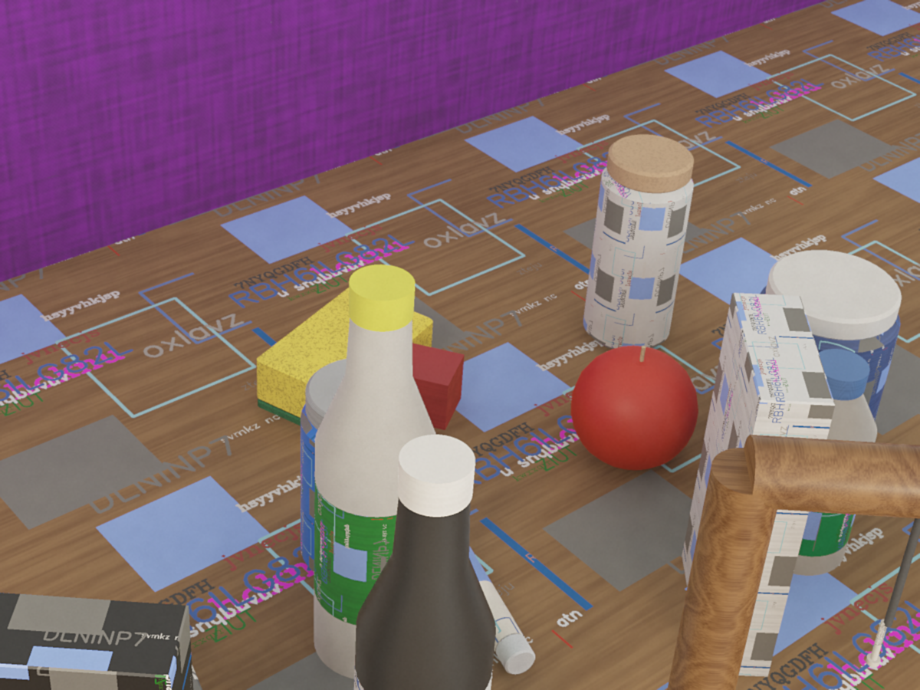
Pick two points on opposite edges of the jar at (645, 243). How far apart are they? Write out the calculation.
Physical size: about 5.9 cm
Edge pixels: (594, 237), (682, 248)
Apparent size = sqrt((682 - 594)^2 + (248 - 237)^2) = 89 px
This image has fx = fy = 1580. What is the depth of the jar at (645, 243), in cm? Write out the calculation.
Distance from the camera = focal length * physical size / apparent size = 1580 * 5.9 / 89 = 104.7 cm
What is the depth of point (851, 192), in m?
1.288
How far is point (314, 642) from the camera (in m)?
0.845
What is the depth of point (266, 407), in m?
1.007
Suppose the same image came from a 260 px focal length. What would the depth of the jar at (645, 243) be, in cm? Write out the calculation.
Distance from the camera = focal length * physical size / apparent size = 260 * 5.9 / 89 = 17.2 cm
